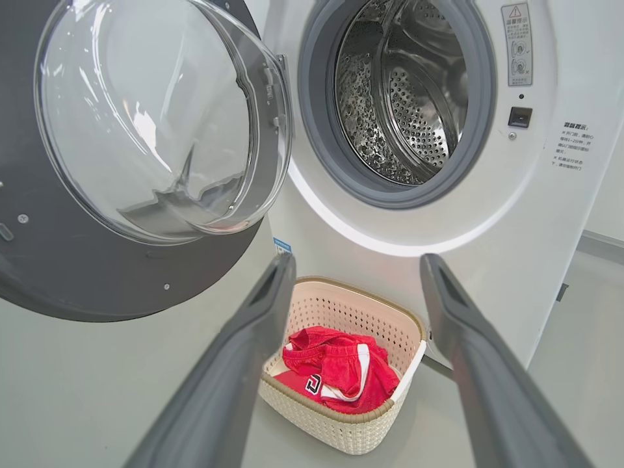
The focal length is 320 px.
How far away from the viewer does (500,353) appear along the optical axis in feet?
0.207

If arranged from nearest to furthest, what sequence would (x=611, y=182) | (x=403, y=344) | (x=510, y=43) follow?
(x=510, y=43) < (x=403, y=344) < (x=611, y=182)

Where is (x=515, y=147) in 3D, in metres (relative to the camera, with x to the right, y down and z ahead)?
(0.227, -0.097, 0.338)

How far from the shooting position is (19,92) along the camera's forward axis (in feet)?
0.813

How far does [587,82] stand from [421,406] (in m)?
0.488

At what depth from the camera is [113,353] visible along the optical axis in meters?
0.670

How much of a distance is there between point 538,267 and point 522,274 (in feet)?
0.069

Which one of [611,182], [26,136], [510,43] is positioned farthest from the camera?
[611,182]

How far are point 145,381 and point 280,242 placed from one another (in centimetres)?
37.1

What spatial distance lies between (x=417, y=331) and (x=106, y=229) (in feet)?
1.377

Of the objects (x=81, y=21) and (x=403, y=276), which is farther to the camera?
(x=403, y=276)

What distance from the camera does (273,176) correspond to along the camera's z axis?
17.23 inches

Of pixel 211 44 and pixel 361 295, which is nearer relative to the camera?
pixel 211 44

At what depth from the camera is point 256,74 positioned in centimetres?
39.6

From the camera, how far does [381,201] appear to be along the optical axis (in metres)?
0.493

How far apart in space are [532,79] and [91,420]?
2.576 feet

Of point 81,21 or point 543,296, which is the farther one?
point 543,296

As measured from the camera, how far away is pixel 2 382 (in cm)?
62.4

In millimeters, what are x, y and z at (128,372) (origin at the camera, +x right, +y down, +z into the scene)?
(-351, 266, 618)

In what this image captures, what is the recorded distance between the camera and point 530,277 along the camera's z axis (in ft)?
1.183

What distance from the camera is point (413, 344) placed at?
1.555 feet

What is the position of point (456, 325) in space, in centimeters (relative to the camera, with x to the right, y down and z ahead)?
(3.5, 2.2, 7.3)

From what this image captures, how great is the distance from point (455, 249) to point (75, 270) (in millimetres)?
421
